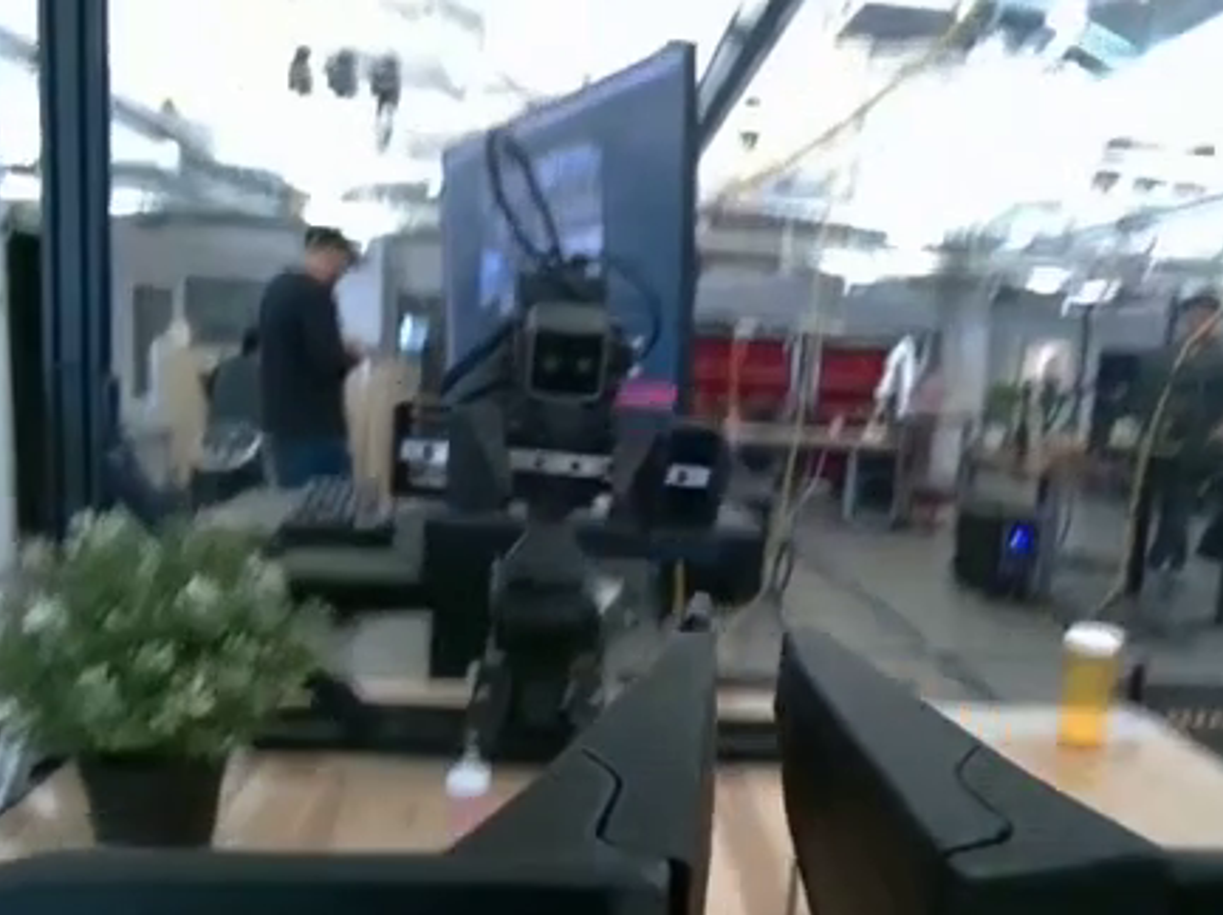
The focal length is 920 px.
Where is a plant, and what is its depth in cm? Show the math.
Location: (156, 645)
Edge pixels: (139, 753), (169, 532)
Span in the image = √((169 - 139)² + (753 - 532)²) = 223 px
Physical span ≈ 13.1 cm
Distance = focal length · physical span / span in the image = 920 · 13.1 / 223 = 54.0 cm
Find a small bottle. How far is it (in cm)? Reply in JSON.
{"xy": [470, 775], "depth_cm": 59.6}
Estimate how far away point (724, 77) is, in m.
3.991
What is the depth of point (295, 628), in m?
0.576
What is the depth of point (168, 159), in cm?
408.4
